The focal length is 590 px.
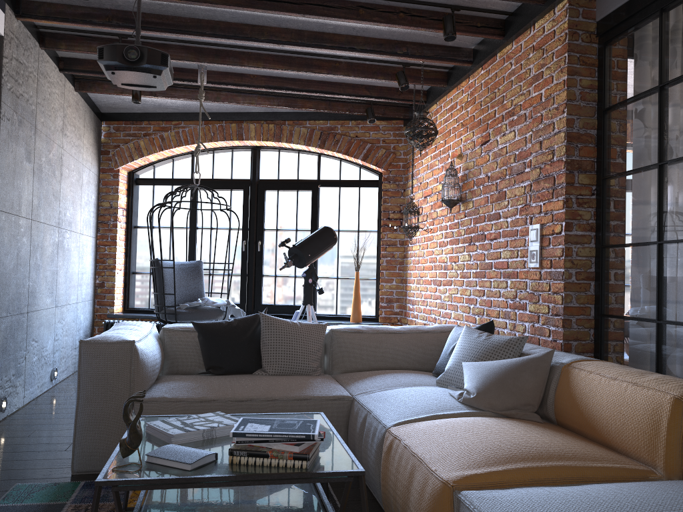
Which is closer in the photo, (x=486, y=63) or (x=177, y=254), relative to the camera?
(x=486, y=63)

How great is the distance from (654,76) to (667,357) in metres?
1.35

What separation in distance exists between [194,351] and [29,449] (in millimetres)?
1010

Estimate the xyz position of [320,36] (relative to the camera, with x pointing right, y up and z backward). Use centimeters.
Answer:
(-15, 159, -421)

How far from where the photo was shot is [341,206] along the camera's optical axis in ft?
146

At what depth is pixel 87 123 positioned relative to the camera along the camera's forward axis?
588 centimetres

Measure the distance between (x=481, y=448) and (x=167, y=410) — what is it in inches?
62.7

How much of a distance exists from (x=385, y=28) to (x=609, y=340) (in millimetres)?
2525

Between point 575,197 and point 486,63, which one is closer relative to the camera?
point 575,197

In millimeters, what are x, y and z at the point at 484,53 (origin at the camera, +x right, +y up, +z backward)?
(1023, 1475, -4229)

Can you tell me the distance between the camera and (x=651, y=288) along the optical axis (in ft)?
9.37

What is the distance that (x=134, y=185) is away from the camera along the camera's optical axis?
673 centimetres

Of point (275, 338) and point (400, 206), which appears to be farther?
point (400, 206)

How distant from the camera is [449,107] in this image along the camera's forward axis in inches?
197

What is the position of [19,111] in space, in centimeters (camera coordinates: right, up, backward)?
(-215, 100, -396)

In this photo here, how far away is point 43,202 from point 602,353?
13.3ft

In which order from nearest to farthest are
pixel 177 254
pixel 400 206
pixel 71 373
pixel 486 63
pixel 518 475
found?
1. pixel 518 475
2. pixel 486 63
3. pixel 71 373
4. pixel 400 206
5. pixel 177 254

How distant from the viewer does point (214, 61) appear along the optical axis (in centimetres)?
456

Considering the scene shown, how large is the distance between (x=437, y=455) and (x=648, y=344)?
1435 millimetres

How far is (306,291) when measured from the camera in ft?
17.7

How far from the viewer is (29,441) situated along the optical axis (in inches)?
133

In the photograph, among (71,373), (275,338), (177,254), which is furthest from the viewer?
(177,254)

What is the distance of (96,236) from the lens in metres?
6.44
